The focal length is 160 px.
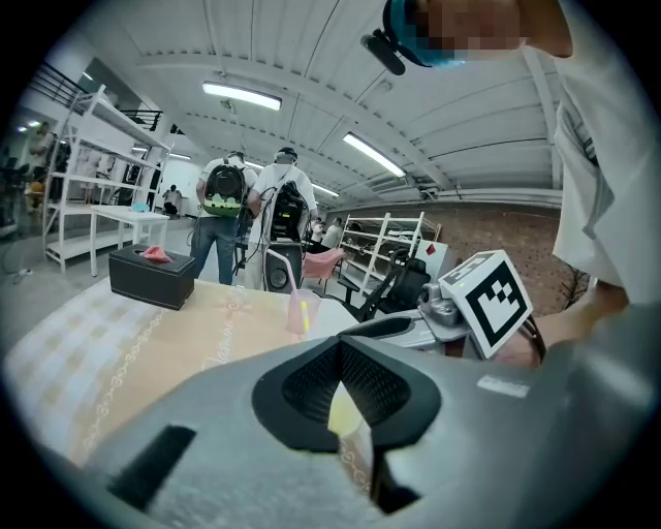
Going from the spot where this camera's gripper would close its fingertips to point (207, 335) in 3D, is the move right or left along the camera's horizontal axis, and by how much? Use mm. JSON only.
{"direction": "left", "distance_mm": 264}

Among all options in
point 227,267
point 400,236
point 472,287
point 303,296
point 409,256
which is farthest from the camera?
point 400,236

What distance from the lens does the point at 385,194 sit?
395.4 centimetres

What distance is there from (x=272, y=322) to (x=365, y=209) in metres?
5.487

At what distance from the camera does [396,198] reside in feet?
13.069

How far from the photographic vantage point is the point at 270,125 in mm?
2495

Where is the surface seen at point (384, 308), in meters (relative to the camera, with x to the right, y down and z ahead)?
(0.652, 0.595, 1.940)

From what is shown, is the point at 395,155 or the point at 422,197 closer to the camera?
the point at 395,155

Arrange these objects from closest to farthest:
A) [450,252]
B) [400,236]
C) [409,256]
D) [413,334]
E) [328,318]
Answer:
[413,334], [328,318], [450,252], [409,256], [400,236]

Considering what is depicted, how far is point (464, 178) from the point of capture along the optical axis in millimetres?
2239

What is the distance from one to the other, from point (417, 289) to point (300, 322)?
2.259 metres

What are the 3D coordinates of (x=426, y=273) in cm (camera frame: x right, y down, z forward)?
(136.7, 15.9, 214.9)

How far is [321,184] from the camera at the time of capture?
4674 millimetres

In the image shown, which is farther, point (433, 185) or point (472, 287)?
point (433, 185)

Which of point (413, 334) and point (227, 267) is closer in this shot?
point (413, 334)

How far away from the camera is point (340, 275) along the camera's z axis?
14.106 feet

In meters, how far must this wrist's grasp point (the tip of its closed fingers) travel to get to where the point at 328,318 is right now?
0.428

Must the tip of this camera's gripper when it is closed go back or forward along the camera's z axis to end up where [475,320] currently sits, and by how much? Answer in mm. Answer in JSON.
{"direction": "back", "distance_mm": 19}

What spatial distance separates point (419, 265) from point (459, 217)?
1.481 m

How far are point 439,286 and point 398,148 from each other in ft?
8.942

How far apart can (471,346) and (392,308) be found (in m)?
2.099

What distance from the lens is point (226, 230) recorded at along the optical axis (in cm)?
131.9

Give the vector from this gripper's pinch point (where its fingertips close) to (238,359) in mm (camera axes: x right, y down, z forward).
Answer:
(-184, 123, 124)

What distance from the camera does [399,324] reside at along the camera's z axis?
17.7 cm

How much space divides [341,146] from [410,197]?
81.71 inches

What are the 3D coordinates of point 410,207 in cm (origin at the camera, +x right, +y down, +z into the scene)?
(194.3, -142.1, 366.2)

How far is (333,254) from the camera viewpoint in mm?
2966
